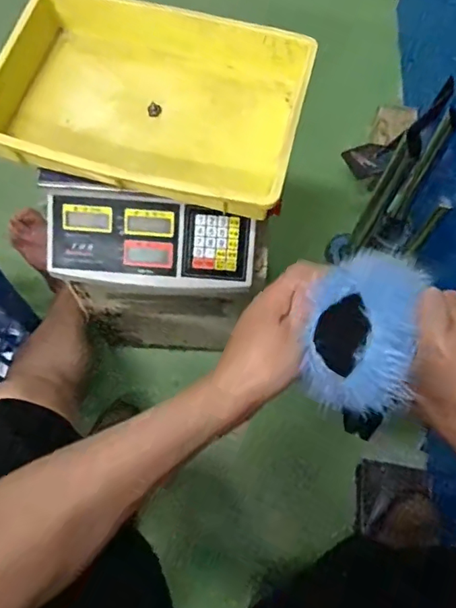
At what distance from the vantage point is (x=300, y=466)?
1.025m

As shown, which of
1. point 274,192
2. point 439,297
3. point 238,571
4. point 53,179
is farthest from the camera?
point 238,571

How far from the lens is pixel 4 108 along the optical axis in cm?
60.0

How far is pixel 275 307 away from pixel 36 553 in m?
0.236

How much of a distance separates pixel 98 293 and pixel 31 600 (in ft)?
1.647

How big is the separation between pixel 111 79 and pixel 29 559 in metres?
0.556

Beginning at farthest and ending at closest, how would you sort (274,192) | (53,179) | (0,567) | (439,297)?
(53,179)
(274,192)
(439,297)
(0,567)

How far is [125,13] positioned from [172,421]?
561 millimetres

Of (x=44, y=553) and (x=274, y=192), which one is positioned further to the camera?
(x=274, y=192)

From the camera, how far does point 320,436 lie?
1023mm

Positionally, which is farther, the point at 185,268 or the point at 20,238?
the point at 20,238

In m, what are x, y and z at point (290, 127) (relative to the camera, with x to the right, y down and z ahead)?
(0.070, -0.198, 0.553)

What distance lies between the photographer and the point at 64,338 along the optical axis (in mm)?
810

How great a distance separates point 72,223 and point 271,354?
0.366 metres

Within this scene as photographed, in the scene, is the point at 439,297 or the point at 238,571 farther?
the point at 238,571

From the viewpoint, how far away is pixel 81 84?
632 millimetres

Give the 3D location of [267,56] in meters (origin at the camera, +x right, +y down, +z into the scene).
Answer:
(0.050, -0.313, 0.621)

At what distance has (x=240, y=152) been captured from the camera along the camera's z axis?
2.078 feet

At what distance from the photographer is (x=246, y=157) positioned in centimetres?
63.2

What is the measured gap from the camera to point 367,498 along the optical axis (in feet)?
3.043

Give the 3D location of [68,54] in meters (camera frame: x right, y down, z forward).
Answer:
(-0.212, -0.332, 0.652)

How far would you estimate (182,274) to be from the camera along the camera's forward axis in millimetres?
642

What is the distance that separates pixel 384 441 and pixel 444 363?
2.117ft
